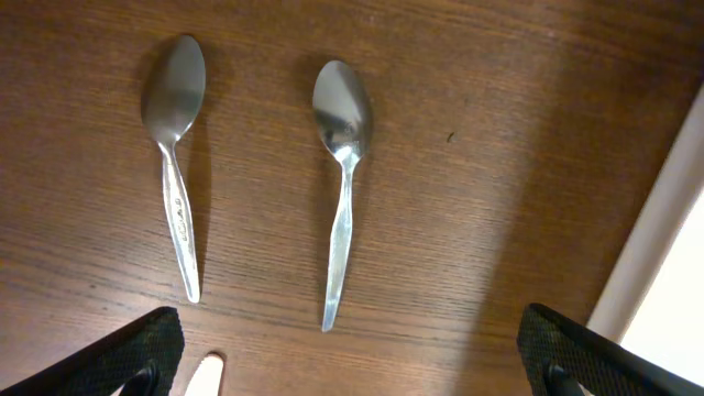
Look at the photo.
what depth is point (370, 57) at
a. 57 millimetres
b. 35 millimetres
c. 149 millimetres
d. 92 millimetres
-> c
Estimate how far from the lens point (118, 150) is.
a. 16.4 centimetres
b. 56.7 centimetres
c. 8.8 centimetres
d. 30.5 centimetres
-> a
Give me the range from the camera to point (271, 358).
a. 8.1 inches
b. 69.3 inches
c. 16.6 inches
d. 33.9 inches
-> a
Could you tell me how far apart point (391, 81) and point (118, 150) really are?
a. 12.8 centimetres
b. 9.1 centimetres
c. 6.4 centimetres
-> a
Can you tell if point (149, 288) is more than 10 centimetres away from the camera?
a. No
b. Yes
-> b
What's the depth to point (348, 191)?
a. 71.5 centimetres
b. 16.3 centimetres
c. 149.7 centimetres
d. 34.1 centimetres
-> b
